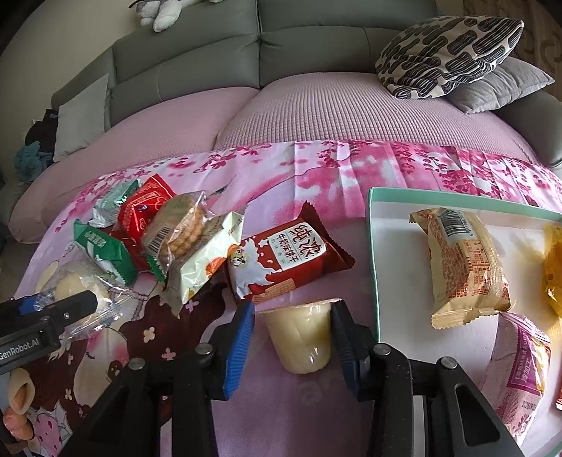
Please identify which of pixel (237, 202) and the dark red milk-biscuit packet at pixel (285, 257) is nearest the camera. the dark red milk-biscuit packet at pixel (285, 257)
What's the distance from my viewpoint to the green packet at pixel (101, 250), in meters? 0.154 m
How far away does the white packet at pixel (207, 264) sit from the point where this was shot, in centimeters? 13.9 cm
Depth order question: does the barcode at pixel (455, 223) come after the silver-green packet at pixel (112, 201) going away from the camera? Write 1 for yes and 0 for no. 0
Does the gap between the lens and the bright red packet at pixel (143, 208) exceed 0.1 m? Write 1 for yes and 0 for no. 1
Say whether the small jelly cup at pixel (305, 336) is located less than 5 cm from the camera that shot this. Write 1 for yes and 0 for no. 0
